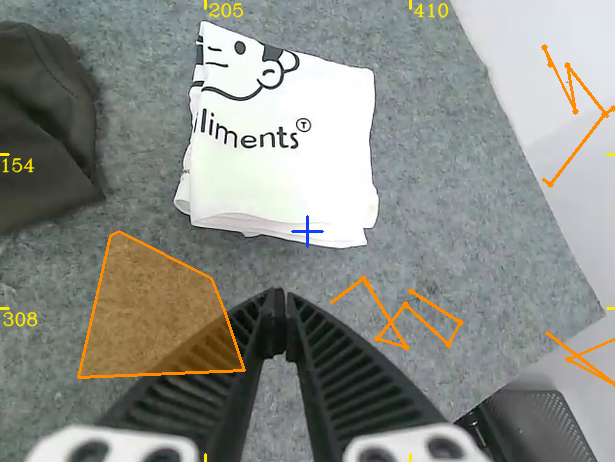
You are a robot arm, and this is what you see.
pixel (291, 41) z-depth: 39.1 cm
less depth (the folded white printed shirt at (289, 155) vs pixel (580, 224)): the folded white printed shirt at (289, 155)
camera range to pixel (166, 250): 29.5 cm
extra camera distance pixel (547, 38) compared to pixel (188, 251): 12.3 cm
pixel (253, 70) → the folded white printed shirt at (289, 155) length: 7.8 cm
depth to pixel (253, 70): 34.5 cm
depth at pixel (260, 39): 37.8 cm
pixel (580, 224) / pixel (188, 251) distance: 40.0 cm
